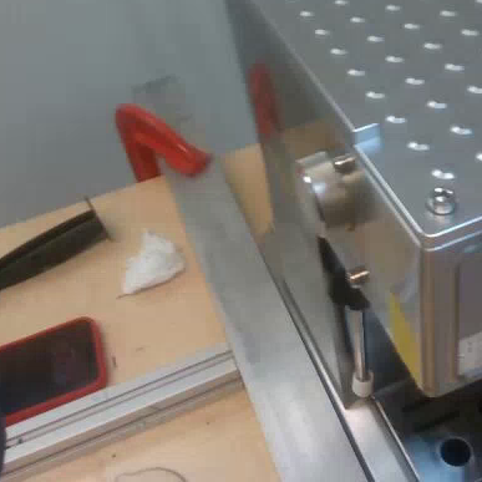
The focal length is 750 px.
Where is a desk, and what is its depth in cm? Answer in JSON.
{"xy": [166, 320], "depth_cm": 64.7}
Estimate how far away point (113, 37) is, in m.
1.141
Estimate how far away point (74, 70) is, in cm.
115.0
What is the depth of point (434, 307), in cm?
27.6
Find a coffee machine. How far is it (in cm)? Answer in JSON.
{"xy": [465, 46], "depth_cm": 30.8}
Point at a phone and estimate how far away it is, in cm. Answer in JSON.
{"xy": [49, 364], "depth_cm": 61.2}
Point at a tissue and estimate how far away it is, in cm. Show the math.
Position in the image: (152, 260)
Edges: (126, 269), (177, 248)
Apparent size = sqrt((177 - 126)^2 + (269 - 248)^2) = 55 px
True size ≈ 4.8 cm
Distance = focal length * true size / apparent size = 750 * 4.8 / 55 = 65.5 cm
